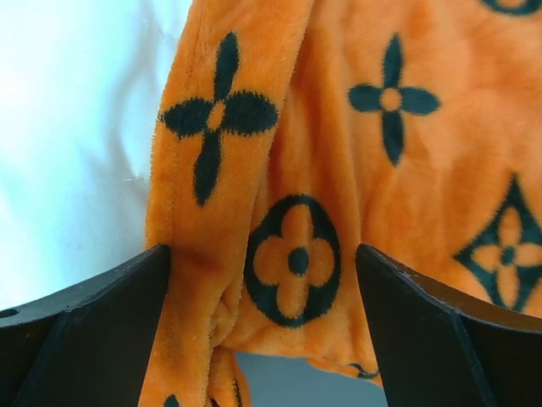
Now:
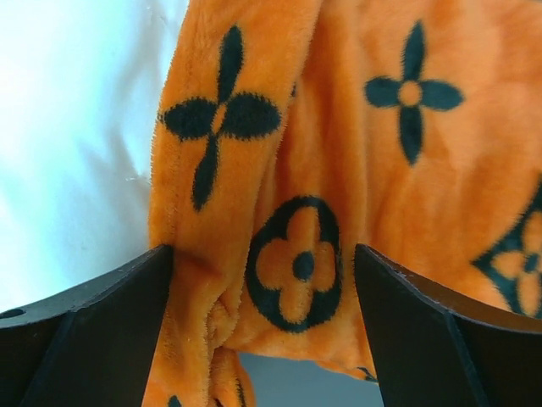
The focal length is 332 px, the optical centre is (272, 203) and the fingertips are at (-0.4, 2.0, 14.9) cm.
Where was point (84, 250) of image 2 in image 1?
[80, 249]
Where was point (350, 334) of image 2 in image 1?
[344, 328]
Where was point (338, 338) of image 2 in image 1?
[333, 332]
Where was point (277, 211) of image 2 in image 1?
[271, 210]
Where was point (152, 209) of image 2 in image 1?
[150, 207]
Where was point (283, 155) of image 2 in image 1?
[275, 156]
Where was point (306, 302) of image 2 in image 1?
[302, 297]
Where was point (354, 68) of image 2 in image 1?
[338, 76]
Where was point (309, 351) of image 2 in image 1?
[306, 346]
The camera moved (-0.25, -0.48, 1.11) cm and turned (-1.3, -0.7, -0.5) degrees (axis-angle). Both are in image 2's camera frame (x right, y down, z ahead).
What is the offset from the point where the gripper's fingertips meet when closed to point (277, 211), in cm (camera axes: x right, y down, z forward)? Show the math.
In image 1: (271, 210)
Lens distortion: small
Without the rotation = (271, 210) rotated by (1.3, 0.7, 0.5) degrees = (275, 202)
Parallax in y = 202 − 211 = -9 px, too small to triangulate
Estimated depth ≈ 15.2 cm
Right of the camera = (x − centre x) × depth / focal length = (277 − 272) × 15.2 / 332 = 0.2 cm
Down from the camera = (y − centre y) × depth / focal length = (211 − 203) × 15.2 / 332 = 0.4 cm
From the fingertips = (right, down, depth) − fingertips = (0.2, 0.4, 15.2) − (-0.4, 2.0, 14.9) = (0.6, -1.6, 0.3) cm
Is that point where the fingertips would close? maybe
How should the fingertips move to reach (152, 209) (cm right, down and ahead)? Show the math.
In image 1: (150, 207)
Lens distortion: small
Without the rotation = (150, 207) rotated by (1.3, 0.7, 0.5) degrees = (155, 198)
Parallax in y = 198 − 209 = -11 px
Pixels from centre = 198 − 203 = -5 px
Depth = (focal length × move down − pixels from centre × move ahead) / parallax = (332 × (-0.48) − (-5) × 1.11) / (-11) = (-159.36 − (-5.55)) / (-11) = -153.81 / (-11) = 14.0 cm
Right of the camera = (x − centre x) × depth / focal length = (152 − 272) × 14.0 / 332 = -5.1 cm
Down from the camera = (y − centre y) × depth / focal length = (209 − 203) × 14.0 / 332 = 0.3 cm
From the fingertips = (right, down, depth) − fingertips = (-5.1, 0.3, 14.0) − (-0.4, 2.0, 14.9) = (-4.7, -1.7, -0.9) cm
Is that point where the fingertips would close? no
